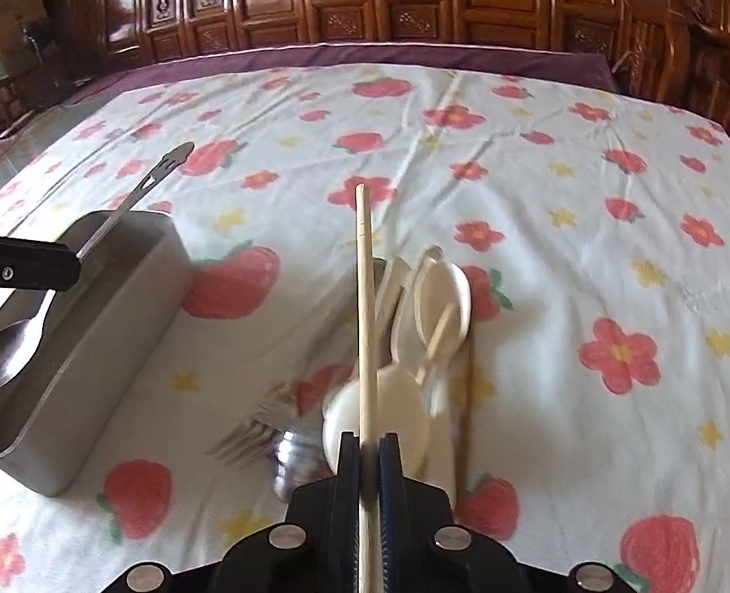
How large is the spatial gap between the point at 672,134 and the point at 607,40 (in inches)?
28.81

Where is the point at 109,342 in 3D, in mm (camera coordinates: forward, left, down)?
(244, 155, 25)

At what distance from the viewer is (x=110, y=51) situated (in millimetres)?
1481

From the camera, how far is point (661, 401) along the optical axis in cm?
21.8

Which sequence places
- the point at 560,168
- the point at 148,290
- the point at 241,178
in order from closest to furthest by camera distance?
the point at 148,290 → the point at 560,168 → the point at 241,178

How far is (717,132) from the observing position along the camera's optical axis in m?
0.465

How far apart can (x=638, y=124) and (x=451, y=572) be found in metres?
0.577

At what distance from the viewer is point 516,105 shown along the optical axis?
50.1cm

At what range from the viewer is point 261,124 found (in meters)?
0.523

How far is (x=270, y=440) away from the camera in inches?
9.07

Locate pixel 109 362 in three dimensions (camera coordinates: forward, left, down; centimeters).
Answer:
(24.6, 15.6, 3.7)

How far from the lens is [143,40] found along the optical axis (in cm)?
140.6

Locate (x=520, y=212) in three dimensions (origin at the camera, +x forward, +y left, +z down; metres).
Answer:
(0.347, -0.124, -0.069)

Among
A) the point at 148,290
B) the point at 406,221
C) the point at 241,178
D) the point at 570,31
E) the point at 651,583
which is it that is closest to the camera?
the point at 651,583

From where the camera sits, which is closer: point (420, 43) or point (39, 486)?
point (39, 486)

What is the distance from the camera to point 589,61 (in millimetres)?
923

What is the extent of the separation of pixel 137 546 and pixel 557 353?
0.261m

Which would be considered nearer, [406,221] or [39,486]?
[39,486]

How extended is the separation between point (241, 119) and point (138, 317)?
1.209ft

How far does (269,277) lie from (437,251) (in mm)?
120

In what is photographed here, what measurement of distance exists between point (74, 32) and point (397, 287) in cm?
213.5

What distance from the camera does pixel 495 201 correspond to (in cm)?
36.0

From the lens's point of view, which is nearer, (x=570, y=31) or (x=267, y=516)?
(x=267, y=516)
